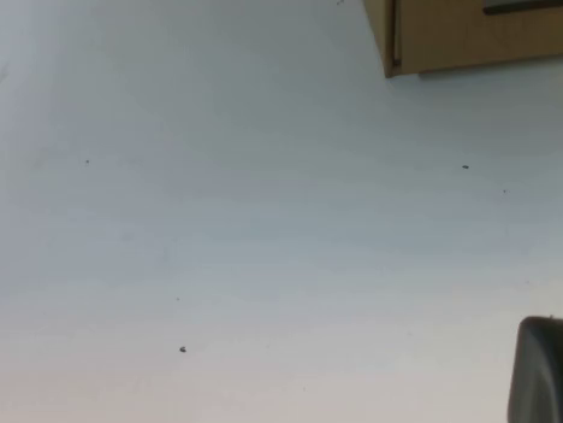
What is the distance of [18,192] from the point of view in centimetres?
39.2

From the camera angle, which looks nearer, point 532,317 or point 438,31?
point 532,317

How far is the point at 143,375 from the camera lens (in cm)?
28.8

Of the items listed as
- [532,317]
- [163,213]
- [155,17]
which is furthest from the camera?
[155,17]

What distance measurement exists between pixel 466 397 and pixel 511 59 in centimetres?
22.6

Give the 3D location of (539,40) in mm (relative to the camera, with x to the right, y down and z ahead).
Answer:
(145, -96, 411)

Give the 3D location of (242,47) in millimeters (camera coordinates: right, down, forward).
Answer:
(-26, -109, 487)

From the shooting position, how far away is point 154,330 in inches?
12.00

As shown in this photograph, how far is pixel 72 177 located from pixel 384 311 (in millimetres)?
192

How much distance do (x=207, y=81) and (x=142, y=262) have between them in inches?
6.33

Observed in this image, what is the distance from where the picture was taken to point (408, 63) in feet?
1.373

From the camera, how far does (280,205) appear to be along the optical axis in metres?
0.356

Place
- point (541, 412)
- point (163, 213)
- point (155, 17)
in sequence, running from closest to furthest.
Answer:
point (541, 412), point (163, 213), point (155, 17)

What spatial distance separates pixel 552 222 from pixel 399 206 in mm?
68

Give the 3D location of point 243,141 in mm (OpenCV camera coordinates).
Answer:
(-21, -38, 403)

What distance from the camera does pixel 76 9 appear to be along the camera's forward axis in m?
0.567

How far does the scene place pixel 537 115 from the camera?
0.387 meters

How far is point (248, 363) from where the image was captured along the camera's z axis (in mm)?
285

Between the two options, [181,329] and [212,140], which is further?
[212,140]

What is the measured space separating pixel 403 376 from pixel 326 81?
0.221m

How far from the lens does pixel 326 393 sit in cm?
27.0

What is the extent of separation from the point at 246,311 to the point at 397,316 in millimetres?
63

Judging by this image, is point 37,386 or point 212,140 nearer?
point 37,386
